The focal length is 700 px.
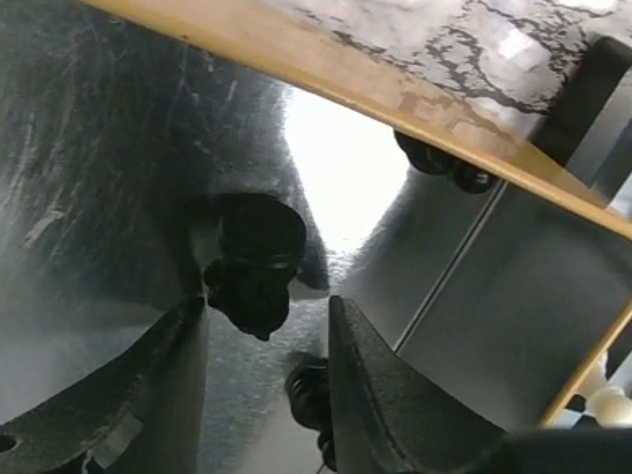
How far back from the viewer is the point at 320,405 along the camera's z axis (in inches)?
6.55

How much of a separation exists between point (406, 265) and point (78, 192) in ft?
0.23

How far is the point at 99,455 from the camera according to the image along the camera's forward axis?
6.9cm

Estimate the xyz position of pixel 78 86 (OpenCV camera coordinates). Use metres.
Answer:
(-0.042, -0.027, 0.123)

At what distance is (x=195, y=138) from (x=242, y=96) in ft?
0.04

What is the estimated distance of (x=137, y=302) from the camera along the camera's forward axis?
148 mm

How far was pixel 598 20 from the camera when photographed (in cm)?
14.3

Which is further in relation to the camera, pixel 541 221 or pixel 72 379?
pixel 72 379

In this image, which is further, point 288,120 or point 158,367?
point 288,120

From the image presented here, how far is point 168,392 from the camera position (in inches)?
3.83

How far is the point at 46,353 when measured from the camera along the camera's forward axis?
14.9 centimetres

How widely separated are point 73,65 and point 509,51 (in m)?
0.08

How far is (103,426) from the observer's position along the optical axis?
0.259 ft

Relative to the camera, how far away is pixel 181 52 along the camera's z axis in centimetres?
12.4

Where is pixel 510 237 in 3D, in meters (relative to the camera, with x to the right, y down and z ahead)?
(0.039, 0.000, 0.142)

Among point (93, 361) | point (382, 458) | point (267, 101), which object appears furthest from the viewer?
point (93, 361)

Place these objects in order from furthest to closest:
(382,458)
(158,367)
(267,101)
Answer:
(267,101) → (158,367) → (382,458)

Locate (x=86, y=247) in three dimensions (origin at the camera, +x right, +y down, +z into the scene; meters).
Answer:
(-0.045, 0.002, 0.139)

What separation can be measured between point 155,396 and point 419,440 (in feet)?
0.12

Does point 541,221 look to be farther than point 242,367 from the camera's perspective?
No

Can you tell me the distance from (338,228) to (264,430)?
0.06m

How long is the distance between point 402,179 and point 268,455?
3.13 inches

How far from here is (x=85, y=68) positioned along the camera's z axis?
12.1 centimetres
